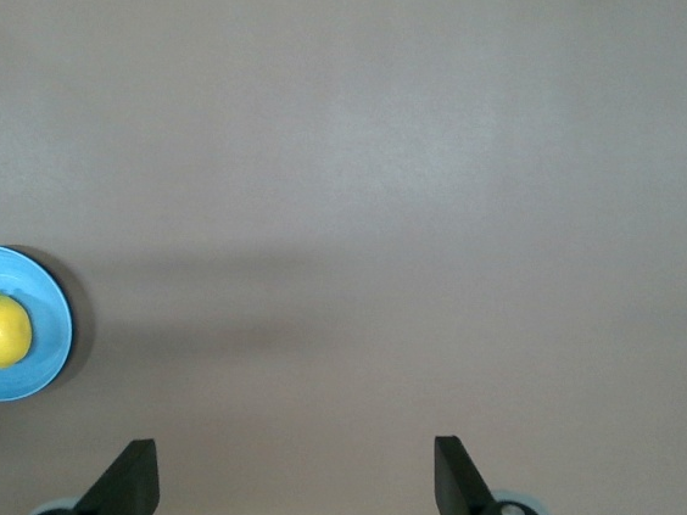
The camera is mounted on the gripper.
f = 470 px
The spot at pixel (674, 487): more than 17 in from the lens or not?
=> yes
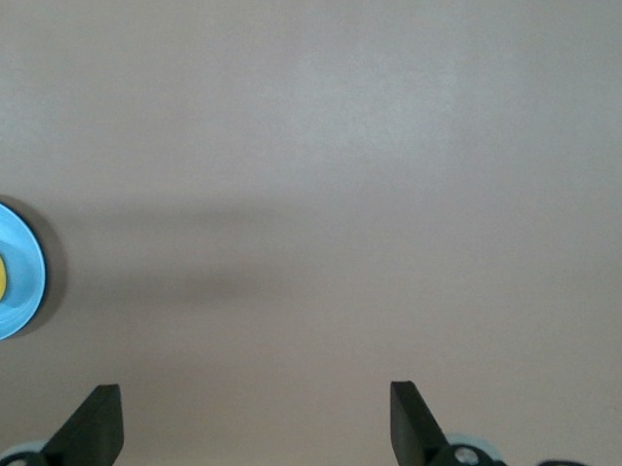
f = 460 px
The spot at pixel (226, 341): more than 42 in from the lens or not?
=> no
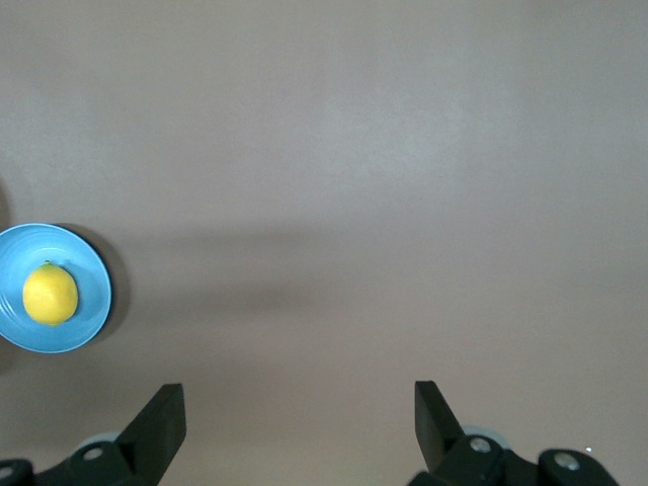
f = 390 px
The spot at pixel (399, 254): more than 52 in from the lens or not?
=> no
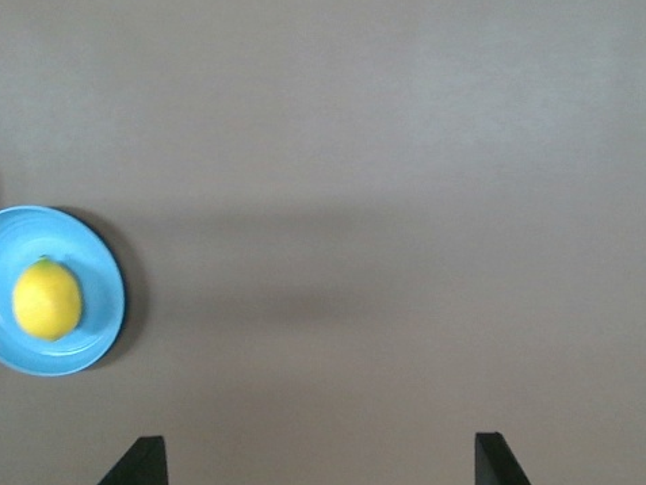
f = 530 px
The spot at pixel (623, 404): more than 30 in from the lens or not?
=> no
